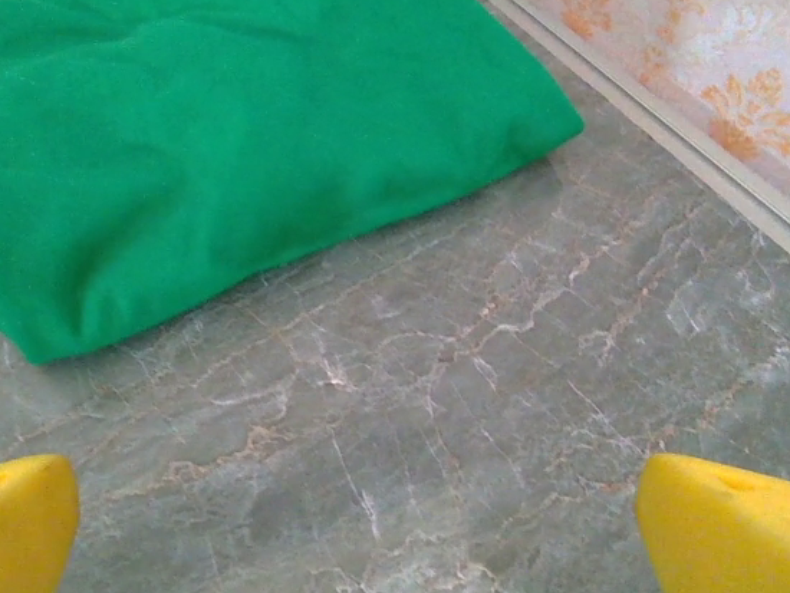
The up/down offset of the green t-shirt at <223, 131> from the tool axis, in the gripper's own frame, is 30 mm up.
Taken left-right from the claw, the green t-shirt at <223, 131> is located 47 mm to the left.
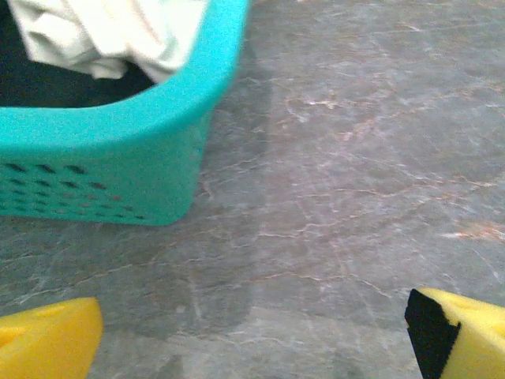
The up/down offset of the teal basket at <119, 174> from the tool axis, in the gripper's own frame, is 32 mm up.
Taken left-right from the claw, the teal basket at <119, 174> is located 45 mm to the left.
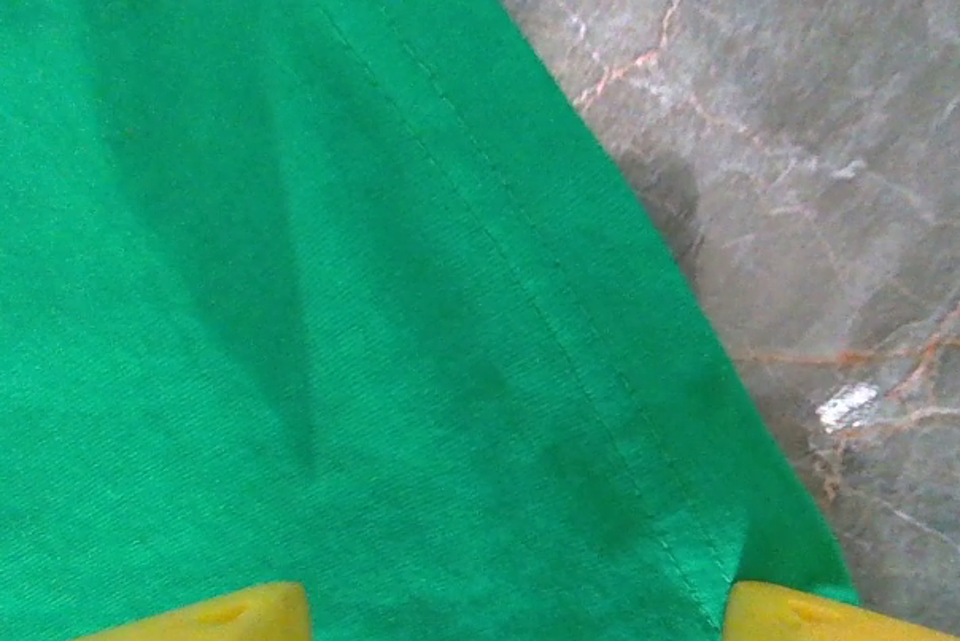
The up/down offset of the green t-shirt at <318, 318> from the tool axis, in the gripper's own frame, is 39 mm up.
Taken left-right from the claw, the green t-shirt at <318, 318> is located 30 mm to the left.
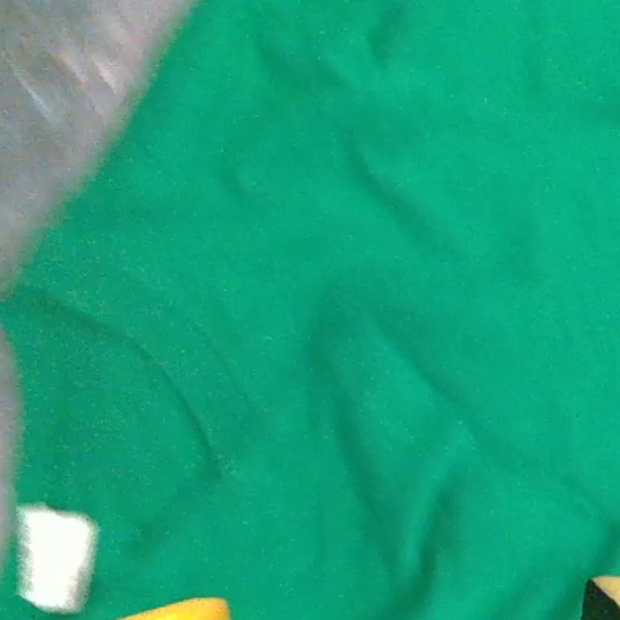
Taken left-right from the claw, the label at <56, 557> is located 122 mm to the left.
